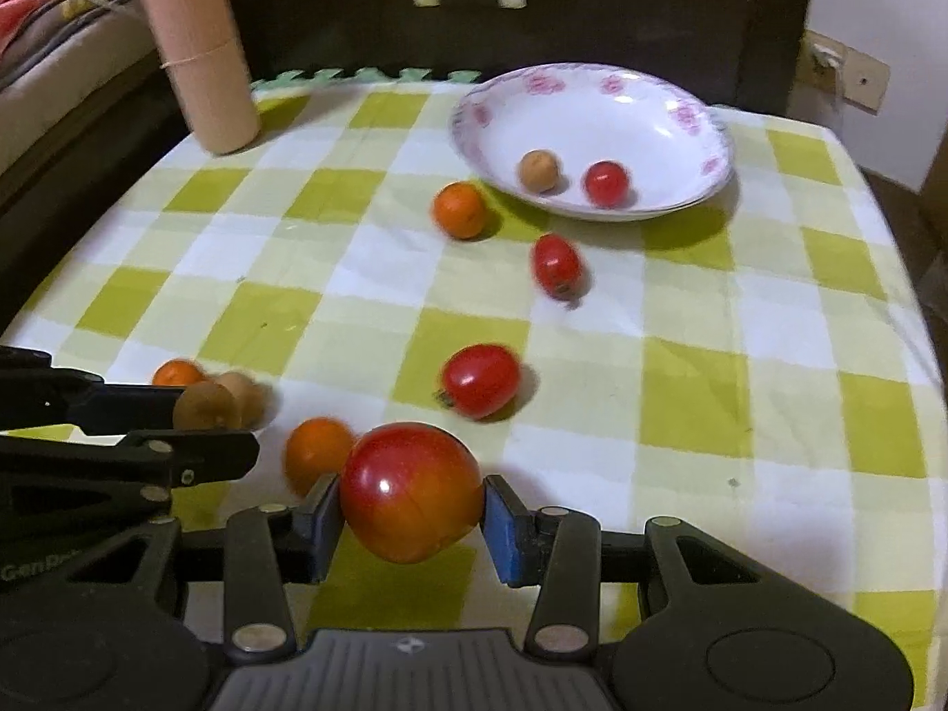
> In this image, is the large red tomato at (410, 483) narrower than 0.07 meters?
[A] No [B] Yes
[B]
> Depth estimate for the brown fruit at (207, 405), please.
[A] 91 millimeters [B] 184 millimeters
[B]
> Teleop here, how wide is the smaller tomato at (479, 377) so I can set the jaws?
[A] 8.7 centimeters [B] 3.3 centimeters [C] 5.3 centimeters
[B]
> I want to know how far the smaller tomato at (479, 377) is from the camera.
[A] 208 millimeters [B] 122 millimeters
[A]
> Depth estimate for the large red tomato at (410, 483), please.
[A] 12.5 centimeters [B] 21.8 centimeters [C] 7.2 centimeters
[A]
